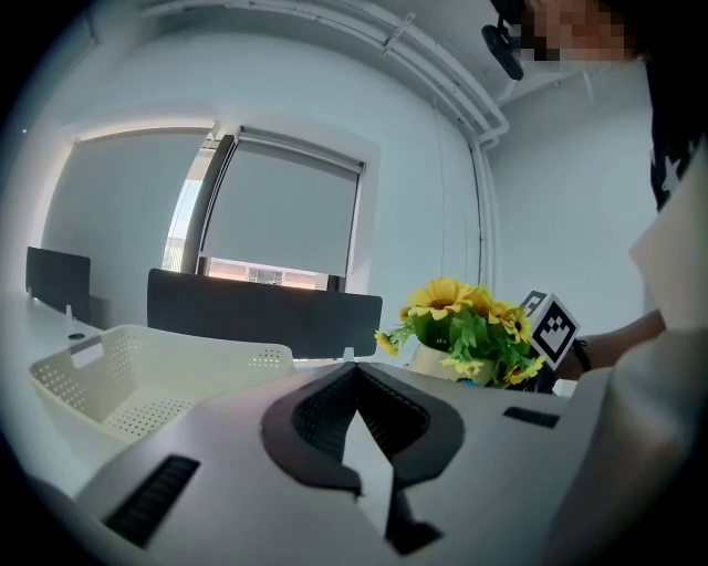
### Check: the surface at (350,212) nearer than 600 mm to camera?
No.

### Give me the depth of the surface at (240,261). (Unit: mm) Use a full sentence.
The surface at (240,261) has a depth from the camera of 645 mm.

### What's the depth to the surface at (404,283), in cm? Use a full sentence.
The distance between the lens and the surface at (404,283) is 77.6 cm.

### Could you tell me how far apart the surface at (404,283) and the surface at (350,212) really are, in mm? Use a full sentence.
Measured in 3D, the distance from the surface at (404,283) to the surface at (350,212) is 470 mm.

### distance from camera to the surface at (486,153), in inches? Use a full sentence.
In this image, the depth of the surface at (486,153) is roughly 47.6 in.

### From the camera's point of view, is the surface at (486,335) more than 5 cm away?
Yes.

